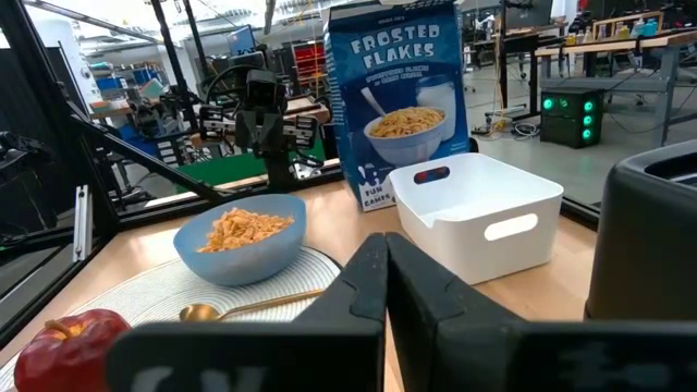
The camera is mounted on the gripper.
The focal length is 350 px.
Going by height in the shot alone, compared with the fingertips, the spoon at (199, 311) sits lower.
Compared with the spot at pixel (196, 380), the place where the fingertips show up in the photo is higher.
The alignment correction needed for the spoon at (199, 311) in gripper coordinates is 165 mm to the left and 188 mm down.
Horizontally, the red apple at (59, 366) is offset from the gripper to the left.
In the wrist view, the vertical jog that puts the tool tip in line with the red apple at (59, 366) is 142 mm down.
